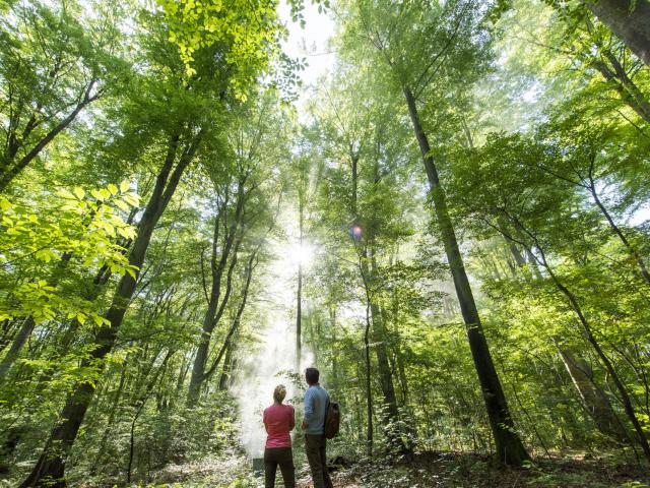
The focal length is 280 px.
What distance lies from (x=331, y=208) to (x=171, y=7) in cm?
717

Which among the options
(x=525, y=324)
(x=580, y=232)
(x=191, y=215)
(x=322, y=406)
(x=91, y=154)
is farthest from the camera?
(x=191, y=215)

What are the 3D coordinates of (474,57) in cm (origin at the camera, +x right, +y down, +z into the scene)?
(461, -573, 867)

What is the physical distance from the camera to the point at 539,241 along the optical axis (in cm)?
588

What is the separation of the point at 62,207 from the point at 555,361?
14.7 meters

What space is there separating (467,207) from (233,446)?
12.0 metres

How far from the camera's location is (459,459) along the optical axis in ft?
22.2

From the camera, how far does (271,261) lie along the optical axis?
17.0 meters

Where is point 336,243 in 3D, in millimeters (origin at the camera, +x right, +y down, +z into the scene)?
(442, -19, 10664)

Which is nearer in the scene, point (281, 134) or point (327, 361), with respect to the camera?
point (327, 361)

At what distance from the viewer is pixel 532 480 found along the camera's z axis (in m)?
4.39

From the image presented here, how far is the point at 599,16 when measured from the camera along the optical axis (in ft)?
11.2

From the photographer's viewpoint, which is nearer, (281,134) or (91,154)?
(91,154)

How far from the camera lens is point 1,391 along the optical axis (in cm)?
356

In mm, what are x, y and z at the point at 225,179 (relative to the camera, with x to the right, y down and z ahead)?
(-3631, -2365, 10344)

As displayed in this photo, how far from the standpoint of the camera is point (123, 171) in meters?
8.06

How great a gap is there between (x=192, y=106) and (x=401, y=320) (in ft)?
25.9

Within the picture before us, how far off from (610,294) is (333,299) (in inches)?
250

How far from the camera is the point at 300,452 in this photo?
8.92m

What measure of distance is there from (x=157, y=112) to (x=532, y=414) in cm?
1225

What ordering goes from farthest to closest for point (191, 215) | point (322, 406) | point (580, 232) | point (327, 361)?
1. point (191, 215)
2. point (327, 361)
3. point (580, 232)
4. point (322, 406)

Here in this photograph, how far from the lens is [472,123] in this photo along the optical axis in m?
15.5

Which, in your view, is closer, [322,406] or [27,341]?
[322,406]
